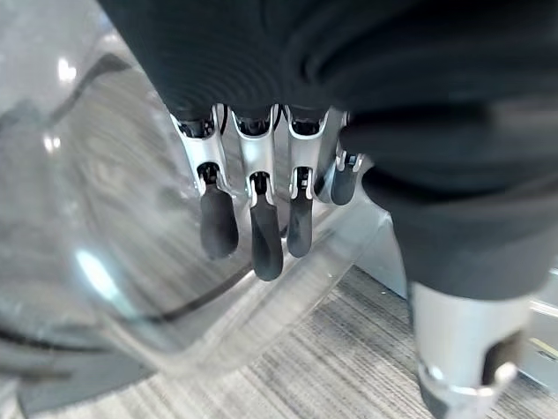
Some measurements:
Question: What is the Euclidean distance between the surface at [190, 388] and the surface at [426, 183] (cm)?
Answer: 57.3 cm

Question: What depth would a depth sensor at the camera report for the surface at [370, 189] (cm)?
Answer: 7.5 cm

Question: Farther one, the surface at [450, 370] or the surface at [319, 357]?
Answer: the surface at [319, 357]

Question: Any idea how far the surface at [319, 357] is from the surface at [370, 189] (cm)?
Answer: 50.1 cm

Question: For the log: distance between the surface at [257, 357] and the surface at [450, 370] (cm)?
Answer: 47.4 cm

